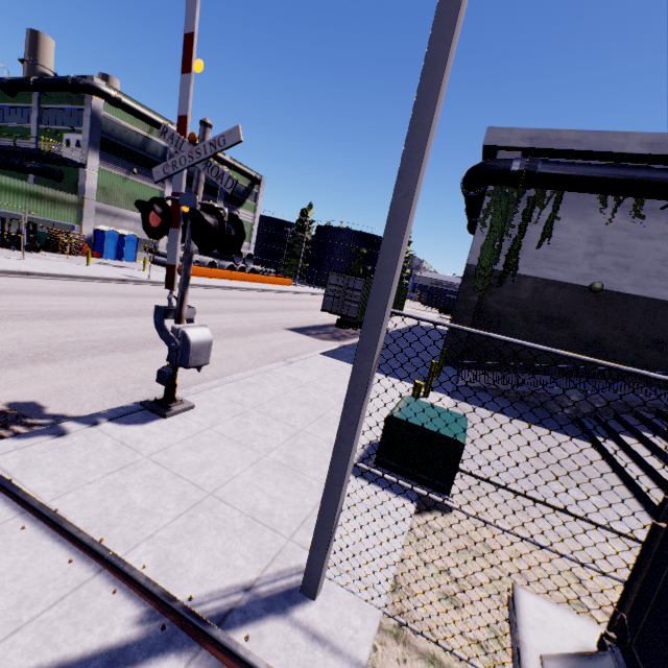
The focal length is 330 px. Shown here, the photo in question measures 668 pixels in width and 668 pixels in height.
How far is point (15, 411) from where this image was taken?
226 inches

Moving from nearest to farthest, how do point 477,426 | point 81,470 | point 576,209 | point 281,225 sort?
point 81,470 → point 477,426 → point 576,209 → point 281,225

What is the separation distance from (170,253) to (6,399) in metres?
3.99

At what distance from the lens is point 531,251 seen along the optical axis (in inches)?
589

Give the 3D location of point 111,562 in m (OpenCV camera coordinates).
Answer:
(-2.11, 2.16, 3.17)

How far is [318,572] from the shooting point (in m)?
3.29

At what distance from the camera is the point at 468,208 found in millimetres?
19125

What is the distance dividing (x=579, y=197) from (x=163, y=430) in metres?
17.4

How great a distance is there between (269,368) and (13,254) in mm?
24104

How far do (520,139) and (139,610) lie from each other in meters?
18.0

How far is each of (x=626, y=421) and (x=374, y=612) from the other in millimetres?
11276

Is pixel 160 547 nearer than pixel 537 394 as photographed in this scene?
Yes

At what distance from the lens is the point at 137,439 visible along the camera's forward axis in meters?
5.29

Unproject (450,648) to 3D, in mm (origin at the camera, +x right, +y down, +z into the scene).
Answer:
(1102, 2981, 3164)

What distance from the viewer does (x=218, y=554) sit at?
11.9 feet

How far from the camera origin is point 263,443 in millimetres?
5992

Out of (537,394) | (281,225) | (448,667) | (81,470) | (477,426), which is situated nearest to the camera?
(448,667)

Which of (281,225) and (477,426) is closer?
(477,426)

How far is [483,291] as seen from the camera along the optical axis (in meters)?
15.9

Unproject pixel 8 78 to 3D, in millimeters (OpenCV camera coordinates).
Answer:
(-30192, -23698, 31016)

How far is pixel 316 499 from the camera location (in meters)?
4.83

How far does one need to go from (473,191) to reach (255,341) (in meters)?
12.4
